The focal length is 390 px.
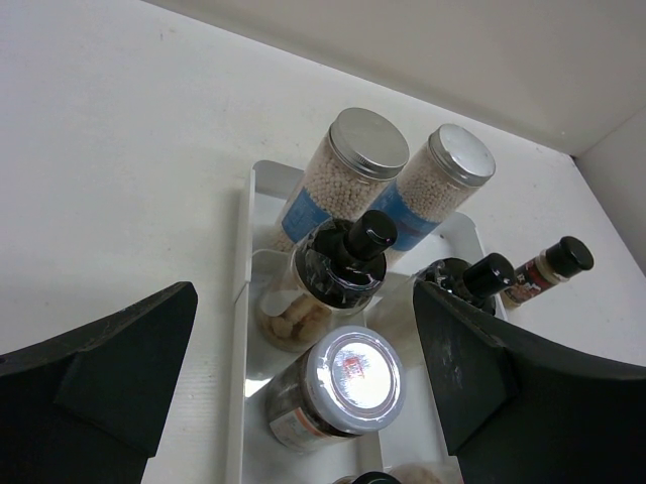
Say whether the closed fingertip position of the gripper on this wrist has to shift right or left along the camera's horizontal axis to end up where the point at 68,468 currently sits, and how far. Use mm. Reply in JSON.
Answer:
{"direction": "left", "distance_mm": 45}

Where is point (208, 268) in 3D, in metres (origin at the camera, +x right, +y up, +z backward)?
(-0.091, -0.018, -0.336)

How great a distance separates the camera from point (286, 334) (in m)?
0.297

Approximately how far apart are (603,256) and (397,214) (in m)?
0.496

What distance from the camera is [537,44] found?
634 mm

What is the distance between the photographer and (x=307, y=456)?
28.4 centimetres

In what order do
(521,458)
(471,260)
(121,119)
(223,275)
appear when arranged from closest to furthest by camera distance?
(521,458) < (223,275) < (121,119) < (471,260)

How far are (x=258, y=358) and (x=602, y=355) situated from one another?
0.452 meters

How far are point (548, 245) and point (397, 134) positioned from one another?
1.396ft

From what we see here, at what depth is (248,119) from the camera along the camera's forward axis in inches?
18.12

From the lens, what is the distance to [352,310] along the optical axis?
257 mm

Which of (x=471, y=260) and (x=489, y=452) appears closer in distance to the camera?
(x=489, y=452)

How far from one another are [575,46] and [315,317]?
2.248ft

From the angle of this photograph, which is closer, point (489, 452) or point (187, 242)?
point (489, 452)

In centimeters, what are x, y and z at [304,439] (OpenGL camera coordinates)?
(-0.7, -12.3, -25.0)

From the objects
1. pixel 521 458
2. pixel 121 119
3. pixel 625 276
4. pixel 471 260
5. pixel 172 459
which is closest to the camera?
pixel 521 458

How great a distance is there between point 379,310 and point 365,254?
0.362 ft

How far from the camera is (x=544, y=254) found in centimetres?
41.9

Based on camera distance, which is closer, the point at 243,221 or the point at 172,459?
the point at 172,459

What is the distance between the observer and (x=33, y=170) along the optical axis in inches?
12.54

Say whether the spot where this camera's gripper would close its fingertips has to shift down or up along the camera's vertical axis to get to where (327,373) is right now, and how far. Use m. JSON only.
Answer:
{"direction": "down", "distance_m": 0.054}

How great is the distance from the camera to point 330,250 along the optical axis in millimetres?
244

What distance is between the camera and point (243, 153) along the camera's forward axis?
426 mm

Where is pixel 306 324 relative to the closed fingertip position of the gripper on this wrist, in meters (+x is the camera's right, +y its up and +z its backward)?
(-0.002, -0.037, -0.128)

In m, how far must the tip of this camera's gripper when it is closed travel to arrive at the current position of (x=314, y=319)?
0.123

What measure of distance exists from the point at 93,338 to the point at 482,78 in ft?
2.469

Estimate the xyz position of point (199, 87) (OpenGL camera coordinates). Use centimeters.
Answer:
(-13.5, 18.7, -45.6)
